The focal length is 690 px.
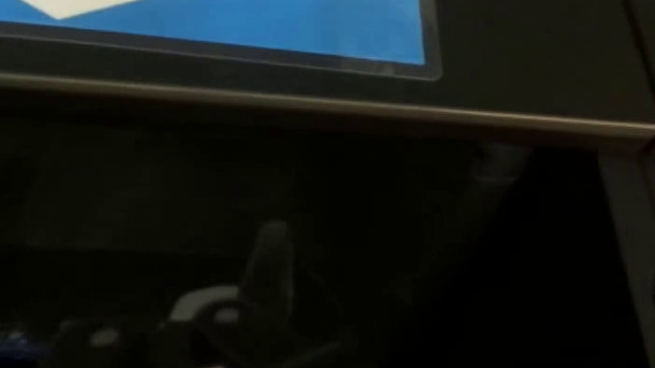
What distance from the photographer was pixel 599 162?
0.284m

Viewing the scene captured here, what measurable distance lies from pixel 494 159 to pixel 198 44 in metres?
0.161

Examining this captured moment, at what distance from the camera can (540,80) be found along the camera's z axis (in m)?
0.273

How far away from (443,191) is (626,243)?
116 mm

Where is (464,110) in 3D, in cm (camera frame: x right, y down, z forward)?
(5.3, -2.8, 26.2)

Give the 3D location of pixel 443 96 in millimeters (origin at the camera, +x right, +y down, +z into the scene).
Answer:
(45, -34, 263)

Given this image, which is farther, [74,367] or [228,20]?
[228,20]

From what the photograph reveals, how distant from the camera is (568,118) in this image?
0.875 ft

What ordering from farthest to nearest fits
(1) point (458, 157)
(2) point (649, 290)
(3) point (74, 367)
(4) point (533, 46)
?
(1) point (458, 157) → (4) point (533, 46) → (2) point (649, 290) → (3) point (74, 367)

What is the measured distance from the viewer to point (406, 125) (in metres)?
0.265

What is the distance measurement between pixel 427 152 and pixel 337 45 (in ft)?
0.332

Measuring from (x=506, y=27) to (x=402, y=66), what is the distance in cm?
5.4

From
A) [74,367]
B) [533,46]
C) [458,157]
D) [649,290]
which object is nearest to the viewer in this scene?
[74,367]

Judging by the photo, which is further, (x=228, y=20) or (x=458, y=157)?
(x=458, y=157)

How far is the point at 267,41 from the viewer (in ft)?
0.866

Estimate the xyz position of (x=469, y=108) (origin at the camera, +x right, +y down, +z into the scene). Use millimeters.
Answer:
(55, -29, 262)

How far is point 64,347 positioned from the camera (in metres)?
0.106

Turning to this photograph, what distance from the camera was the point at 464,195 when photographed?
0.366 meters

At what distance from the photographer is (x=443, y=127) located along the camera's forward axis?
0.267 meters

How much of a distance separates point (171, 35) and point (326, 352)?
19.0 centimetres

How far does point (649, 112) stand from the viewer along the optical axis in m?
0.273

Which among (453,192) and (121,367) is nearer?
(121,367)

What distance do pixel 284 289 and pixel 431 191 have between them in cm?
24.8
